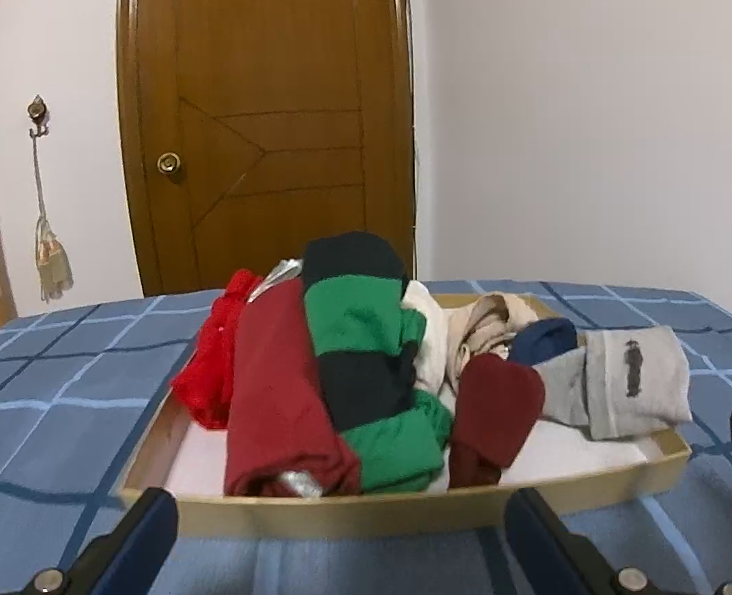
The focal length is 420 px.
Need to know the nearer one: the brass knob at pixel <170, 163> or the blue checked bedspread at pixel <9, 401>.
The blue checked bedspread.
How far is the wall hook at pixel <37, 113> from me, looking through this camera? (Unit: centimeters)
Around 82cm.
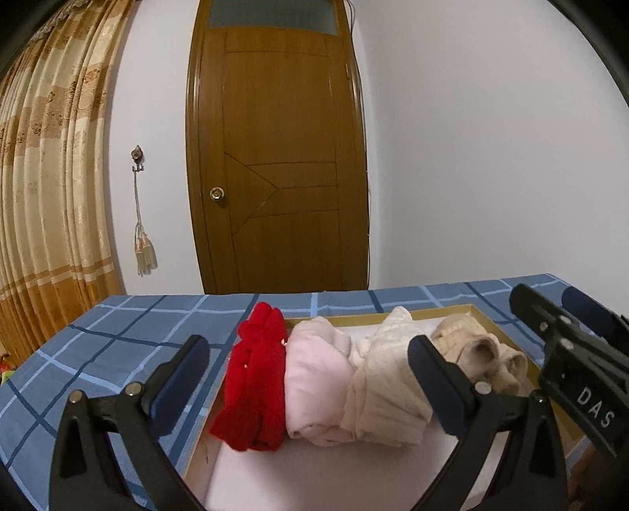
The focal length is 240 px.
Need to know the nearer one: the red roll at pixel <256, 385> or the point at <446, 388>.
The point at <446, 388>.
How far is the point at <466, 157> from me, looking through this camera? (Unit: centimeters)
Around 66cm.
